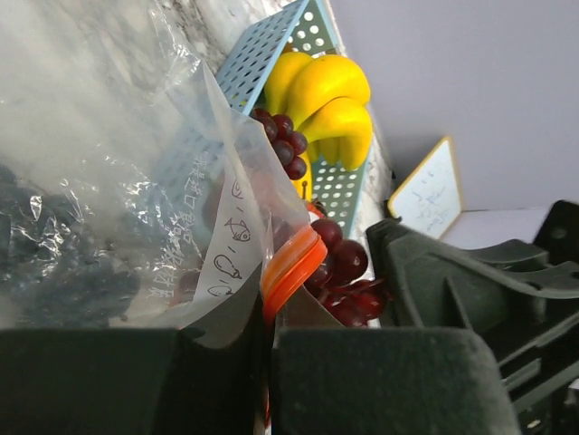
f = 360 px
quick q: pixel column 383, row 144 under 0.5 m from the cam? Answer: No.
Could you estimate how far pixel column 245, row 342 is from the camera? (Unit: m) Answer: About 0.066 m.
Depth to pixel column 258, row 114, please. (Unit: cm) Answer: About 26.7 cm.
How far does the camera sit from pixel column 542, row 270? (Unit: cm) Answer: About 17.9 cm.
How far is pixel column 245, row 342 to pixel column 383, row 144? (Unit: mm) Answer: About 815 mm.
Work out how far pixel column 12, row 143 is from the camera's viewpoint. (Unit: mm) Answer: About 197 mm.
